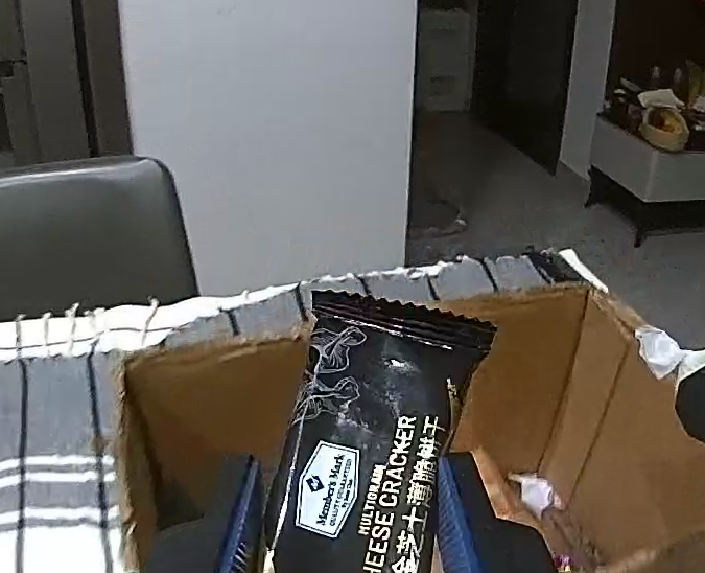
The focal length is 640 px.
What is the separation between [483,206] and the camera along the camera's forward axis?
242.8cm

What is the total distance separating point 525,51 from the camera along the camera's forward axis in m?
2.807

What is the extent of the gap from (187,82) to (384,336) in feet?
3.827

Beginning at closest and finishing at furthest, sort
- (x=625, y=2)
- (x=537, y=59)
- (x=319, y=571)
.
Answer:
(x=319, y=571), (x=625, y=2), (x=537, y=59)

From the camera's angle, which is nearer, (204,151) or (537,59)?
(204,151)

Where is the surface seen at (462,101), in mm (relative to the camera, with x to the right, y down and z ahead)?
(602, -1014, 3399)

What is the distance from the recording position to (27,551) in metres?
0.325

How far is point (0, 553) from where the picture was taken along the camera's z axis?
321 mm

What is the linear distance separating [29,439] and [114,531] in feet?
0.366

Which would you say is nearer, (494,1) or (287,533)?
(287,533)

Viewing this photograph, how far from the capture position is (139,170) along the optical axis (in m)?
0.576

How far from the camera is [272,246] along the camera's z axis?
141.6 cm

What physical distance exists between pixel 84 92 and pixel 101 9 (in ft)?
0.650

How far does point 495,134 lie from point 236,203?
2174 mm

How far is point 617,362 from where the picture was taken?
0.290 meters

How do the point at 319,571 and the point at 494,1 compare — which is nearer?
the point at 319,571

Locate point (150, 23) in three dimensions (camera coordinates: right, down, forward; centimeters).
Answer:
(-37.7, -49.6, 109.6)

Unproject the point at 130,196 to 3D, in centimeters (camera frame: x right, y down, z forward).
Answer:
(-20.8, -8.6, 57.3)

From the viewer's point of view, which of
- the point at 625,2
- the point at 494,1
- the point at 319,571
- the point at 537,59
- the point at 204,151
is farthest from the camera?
the point at 494,1

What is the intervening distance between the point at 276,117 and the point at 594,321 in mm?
1063

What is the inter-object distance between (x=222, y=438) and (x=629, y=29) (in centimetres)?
240.3

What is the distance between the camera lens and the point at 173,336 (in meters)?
0.508

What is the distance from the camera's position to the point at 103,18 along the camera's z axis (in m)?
1.067
